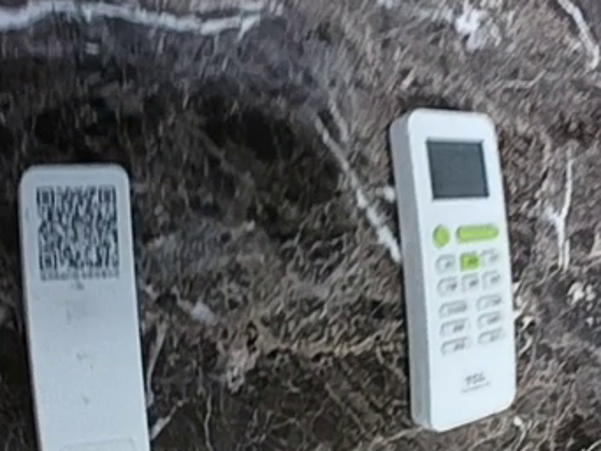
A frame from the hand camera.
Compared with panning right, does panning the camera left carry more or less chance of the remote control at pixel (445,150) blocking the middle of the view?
less
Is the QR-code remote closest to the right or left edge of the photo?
left
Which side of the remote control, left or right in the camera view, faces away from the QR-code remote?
right
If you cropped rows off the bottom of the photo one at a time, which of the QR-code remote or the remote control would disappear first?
the QR-code remote
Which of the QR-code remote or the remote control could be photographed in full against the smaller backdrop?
the QR-code remote
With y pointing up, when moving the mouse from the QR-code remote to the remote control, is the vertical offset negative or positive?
positive
